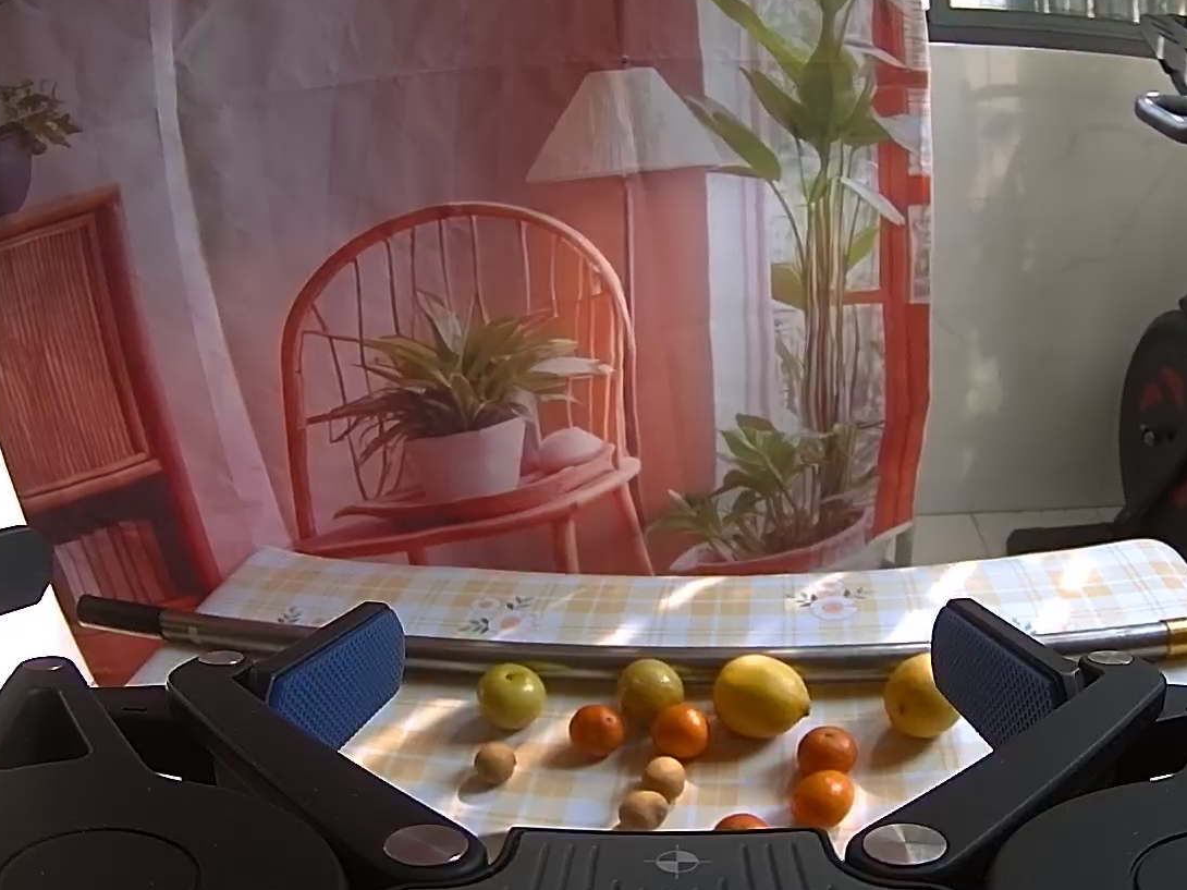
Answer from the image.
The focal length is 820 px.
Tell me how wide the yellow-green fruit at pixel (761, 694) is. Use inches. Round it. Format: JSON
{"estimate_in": 2}
